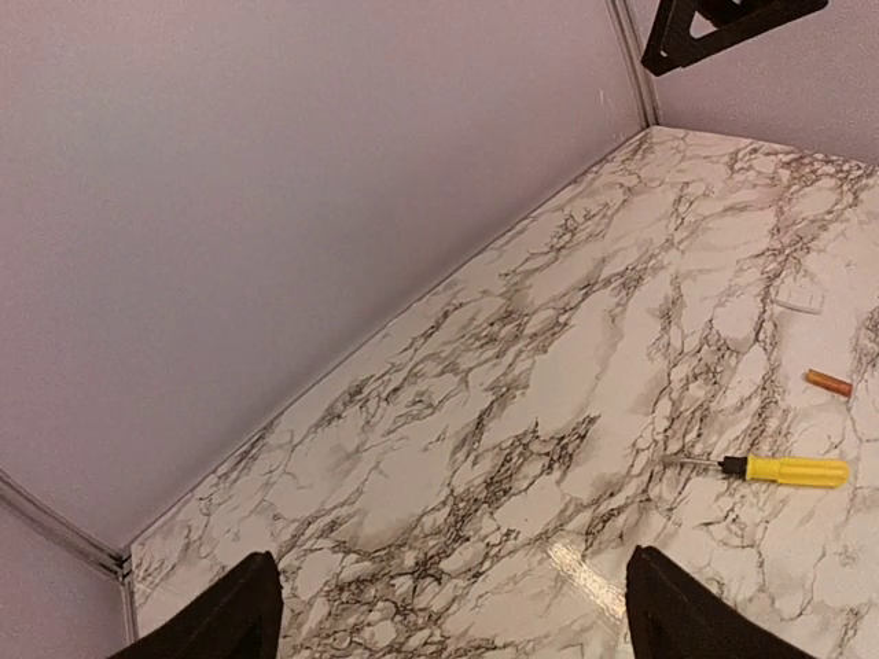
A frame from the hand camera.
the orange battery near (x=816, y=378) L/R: Right
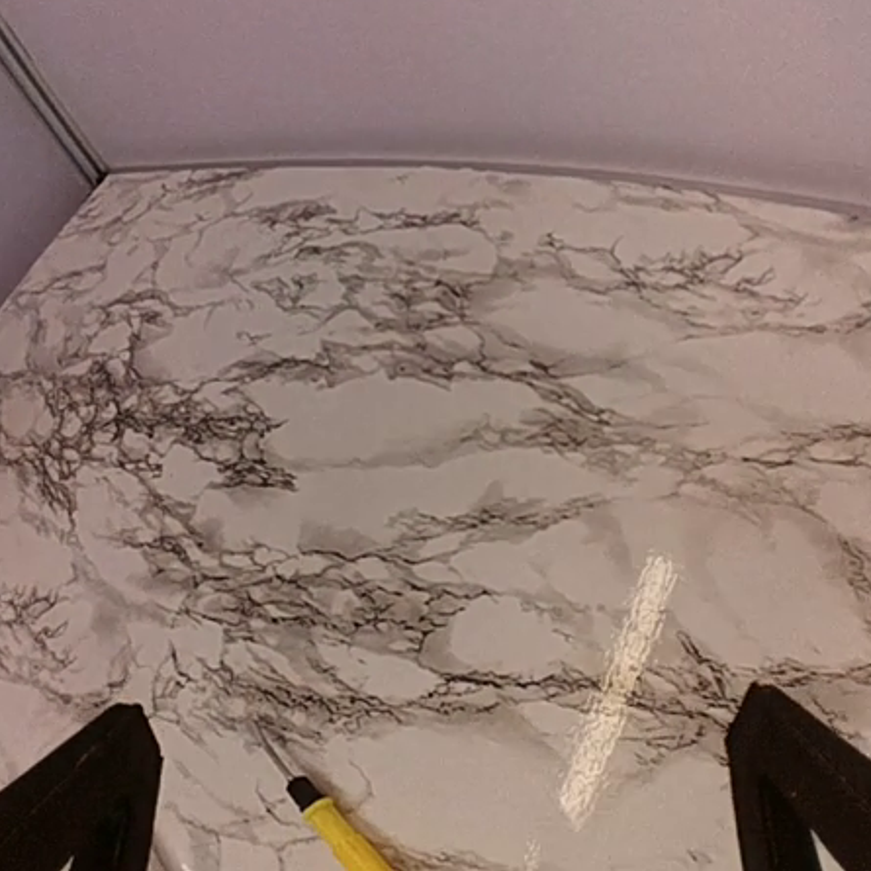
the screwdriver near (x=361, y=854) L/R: Left
